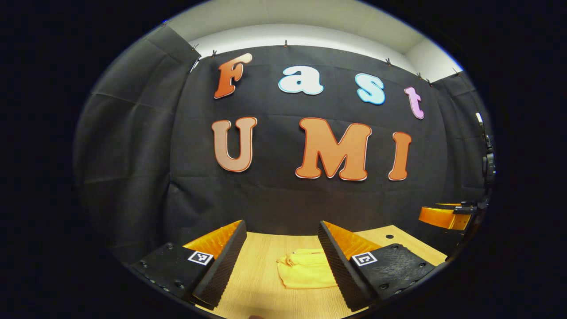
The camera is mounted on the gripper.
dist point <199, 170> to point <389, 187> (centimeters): 111.3
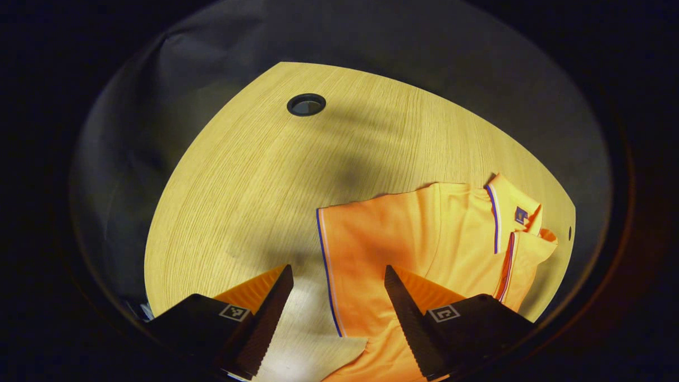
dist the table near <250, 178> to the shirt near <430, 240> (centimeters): 22.1
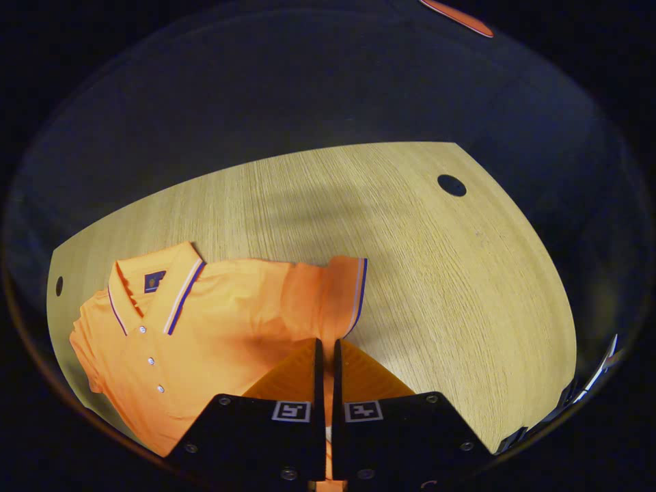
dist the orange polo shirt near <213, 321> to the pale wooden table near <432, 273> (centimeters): 25.8
